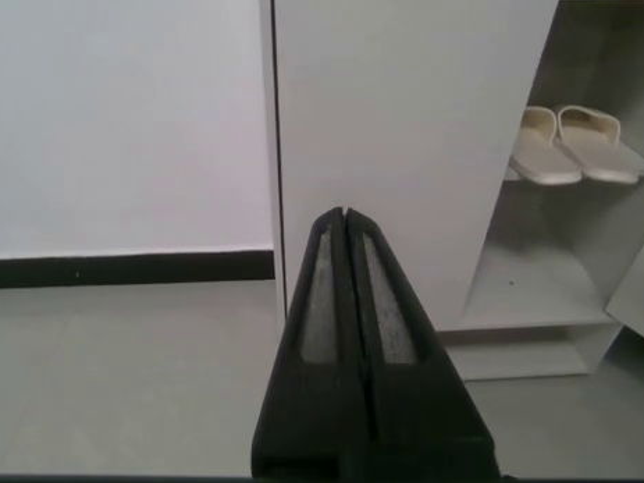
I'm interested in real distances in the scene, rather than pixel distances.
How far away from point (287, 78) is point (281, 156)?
0.181 feet

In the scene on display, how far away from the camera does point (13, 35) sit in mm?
425

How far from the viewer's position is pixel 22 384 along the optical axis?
495 mm

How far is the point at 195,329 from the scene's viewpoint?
1.831ft

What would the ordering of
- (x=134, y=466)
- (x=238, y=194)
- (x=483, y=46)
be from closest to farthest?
1. (x=483, y=46)
2. (x=134, y=466)
3. (x=238, y=194)

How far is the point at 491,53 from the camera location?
0.959 ft

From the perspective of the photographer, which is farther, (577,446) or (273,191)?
(577,446)

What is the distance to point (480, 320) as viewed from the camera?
0.469 metres

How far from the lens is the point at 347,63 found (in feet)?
0.935

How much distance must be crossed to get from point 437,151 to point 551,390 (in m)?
0.366

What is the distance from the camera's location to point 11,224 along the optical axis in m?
0.540

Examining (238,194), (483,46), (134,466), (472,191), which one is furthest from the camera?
(238,194)

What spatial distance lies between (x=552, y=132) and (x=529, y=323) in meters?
0.194

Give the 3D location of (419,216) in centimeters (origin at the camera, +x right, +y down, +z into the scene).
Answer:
(7.7, -2.0, 36.5)

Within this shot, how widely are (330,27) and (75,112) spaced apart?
33.6cm

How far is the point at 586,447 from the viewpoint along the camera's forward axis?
48.7cm

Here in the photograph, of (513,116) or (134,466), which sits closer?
(513,116)

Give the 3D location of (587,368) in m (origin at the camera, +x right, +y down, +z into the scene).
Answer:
(0.318, 0.152, 0.547)

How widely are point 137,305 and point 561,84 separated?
57.0 centimetres

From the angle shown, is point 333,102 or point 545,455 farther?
point 545,455

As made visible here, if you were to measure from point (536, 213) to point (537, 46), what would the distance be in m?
0.337

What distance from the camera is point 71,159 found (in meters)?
0.500

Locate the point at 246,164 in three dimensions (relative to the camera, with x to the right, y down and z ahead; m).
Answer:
(-0.090, -0.090, 0.526)
